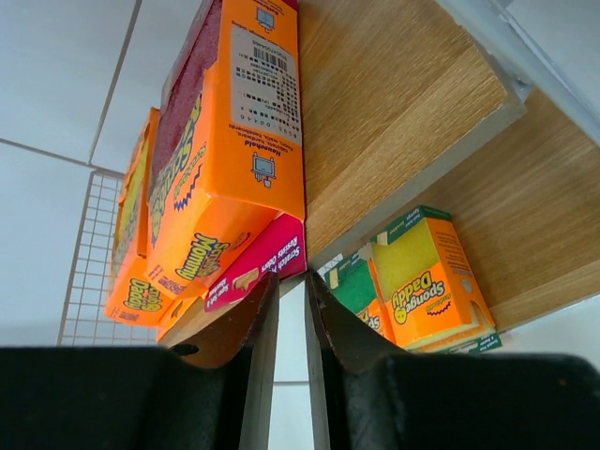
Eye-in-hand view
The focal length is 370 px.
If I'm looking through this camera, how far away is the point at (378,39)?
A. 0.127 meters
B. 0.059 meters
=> A
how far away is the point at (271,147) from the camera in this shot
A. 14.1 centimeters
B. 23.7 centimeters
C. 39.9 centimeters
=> A
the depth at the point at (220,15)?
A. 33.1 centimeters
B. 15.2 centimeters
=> B
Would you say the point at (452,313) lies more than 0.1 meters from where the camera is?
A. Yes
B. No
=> A
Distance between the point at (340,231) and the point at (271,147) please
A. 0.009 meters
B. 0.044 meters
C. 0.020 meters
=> B
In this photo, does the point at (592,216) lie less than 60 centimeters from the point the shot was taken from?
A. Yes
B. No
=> A
